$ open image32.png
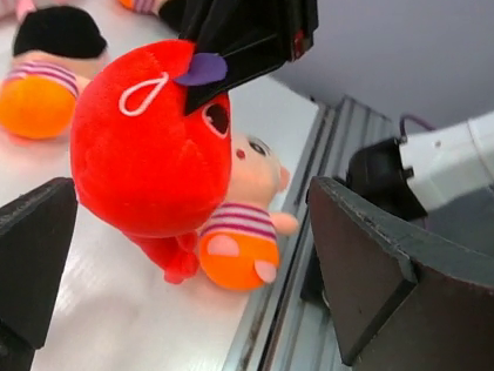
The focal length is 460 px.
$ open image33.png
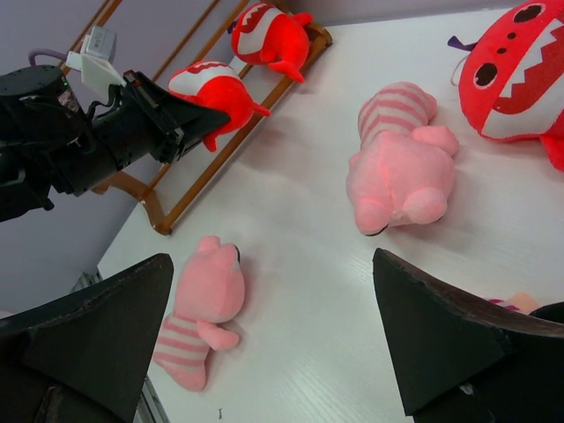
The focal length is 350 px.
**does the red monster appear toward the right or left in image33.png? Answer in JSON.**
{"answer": "right"}

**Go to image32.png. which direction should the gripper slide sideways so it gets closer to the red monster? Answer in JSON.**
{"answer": "left"}

